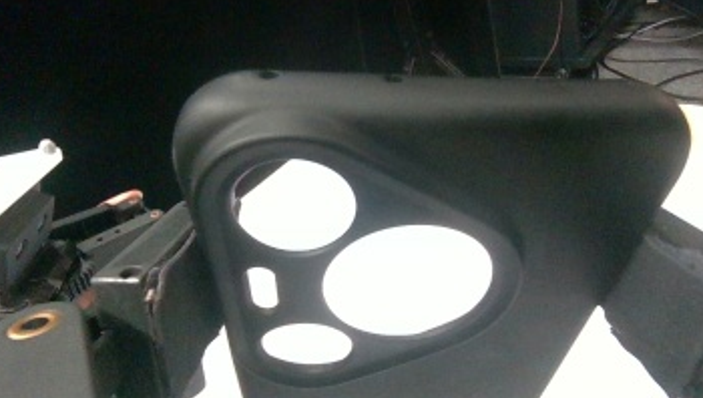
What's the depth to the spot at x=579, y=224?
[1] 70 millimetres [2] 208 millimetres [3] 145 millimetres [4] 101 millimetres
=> [1] 70 millimetres
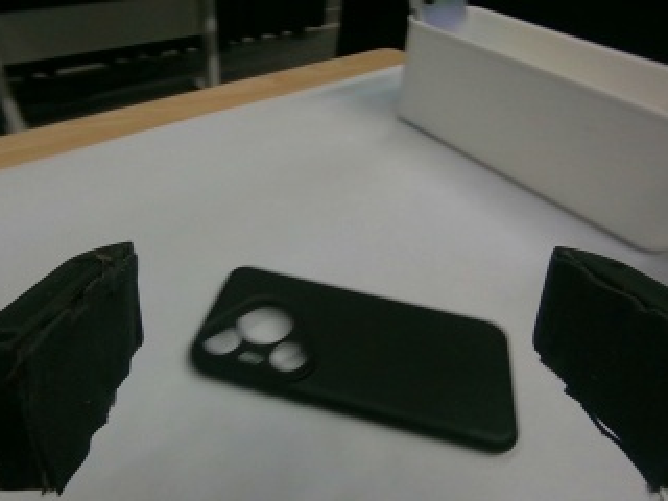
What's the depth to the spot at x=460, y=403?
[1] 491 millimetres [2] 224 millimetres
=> [2] 224 millimetres
